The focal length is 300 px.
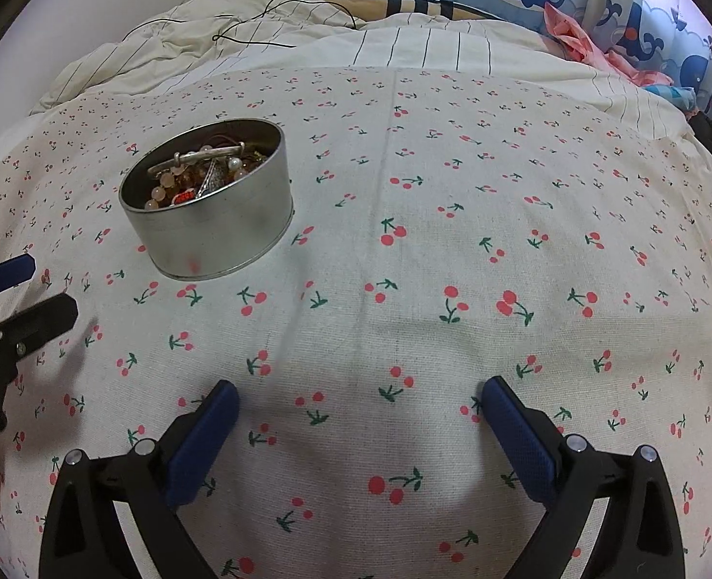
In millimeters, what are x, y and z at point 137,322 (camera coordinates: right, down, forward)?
(-108, 15, 117)

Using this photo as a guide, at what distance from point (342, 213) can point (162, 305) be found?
0.10 meters

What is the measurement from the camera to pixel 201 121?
0.24 metres

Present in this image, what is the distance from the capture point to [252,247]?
0.452 ft

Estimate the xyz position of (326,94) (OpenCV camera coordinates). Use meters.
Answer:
(-0.031, -0.201, 0.260)

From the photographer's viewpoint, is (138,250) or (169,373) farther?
(138,250)

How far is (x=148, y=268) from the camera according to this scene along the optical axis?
137 millimetres

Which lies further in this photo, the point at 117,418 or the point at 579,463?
the point at 117,418

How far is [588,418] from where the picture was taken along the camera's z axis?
0.278ft

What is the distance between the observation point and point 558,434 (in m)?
0.06

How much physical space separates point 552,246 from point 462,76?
288mm

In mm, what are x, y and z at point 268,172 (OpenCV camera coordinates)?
(-40, -54, 127)

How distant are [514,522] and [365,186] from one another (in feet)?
0.56

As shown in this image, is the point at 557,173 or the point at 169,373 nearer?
the point at 169,373

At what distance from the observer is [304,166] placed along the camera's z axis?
184mm

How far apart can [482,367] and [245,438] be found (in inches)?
3.49

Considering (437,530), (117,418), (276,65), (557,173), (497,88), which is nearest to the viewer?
(437,530)

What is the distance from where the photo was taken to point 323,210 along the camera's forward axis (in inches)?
6.05

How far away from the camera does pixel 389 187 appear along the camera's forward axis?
160 mm

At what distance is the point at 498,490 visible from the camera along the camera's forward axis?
73mm

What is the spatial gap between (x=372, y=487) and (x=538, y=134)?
0.29 metres

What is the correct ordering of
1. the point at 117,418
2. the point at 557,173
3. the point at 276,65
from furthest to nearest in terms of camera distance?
the point at 276,65 > the point at 557,173 > the point at 117,418

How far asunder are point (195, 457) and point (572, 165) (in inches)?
11.24
